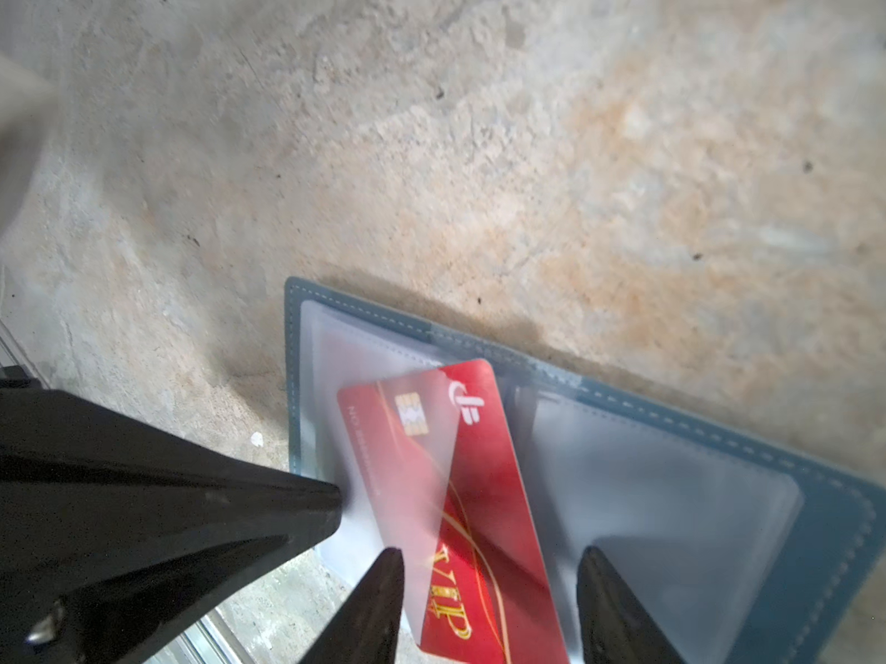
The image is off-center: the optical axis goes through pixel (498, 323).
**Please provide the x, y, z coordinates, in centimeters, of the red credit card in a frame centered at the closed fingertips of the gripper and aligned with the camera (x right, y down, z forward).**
[0.3, 1.7, 1.0]

